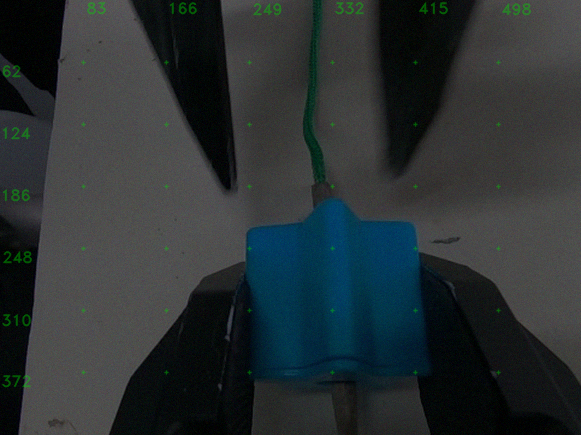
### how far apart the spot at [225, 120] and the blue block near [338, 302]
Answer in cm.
approximately 4.4 cm

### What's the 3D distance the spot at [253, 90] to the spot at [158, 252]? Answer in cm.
approximately 5.0 cm

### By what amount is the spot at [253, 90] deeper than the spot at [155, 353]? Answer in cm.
approximately 6.1 cm

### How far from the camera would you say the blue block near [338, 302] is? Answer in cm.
approximately 7.4 cm

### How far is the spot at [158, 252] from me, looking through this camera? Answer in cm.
approximately 11.3 cm

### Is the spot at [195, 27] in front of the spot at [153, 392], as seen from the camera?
no

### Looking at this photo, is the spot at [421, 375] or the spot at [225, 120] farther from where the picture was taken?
the spot at [225, 120]

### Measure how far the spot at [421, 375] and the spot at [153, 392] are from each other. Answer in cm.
approximately 4.2 cm

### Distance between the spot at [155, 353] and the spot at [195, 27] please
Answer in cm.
approximately 5.4 cm

